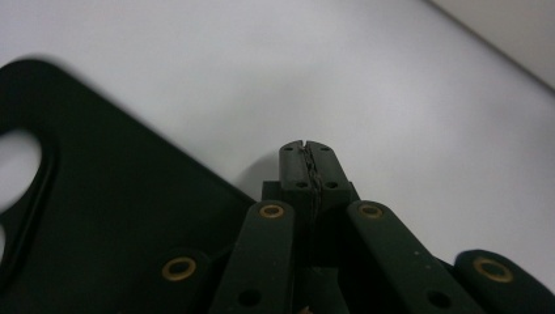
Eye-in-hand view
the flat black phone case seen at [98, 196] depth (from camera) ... 9.0 centimeters
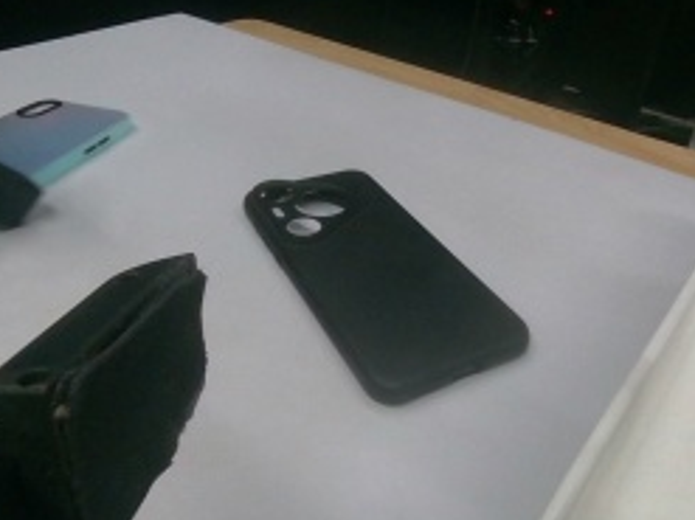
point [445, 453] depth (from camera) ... 21.7 centimeters
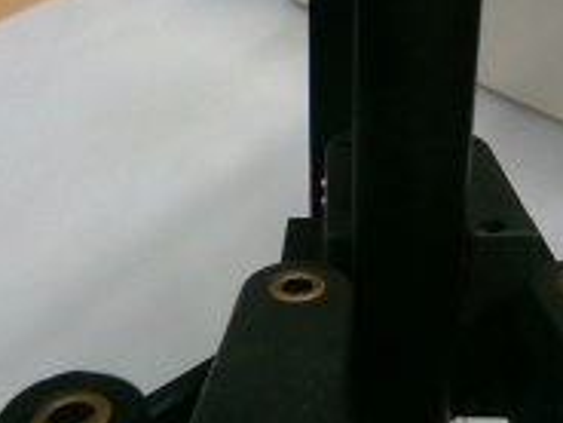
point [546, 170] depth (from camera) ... 31.2 centimeters
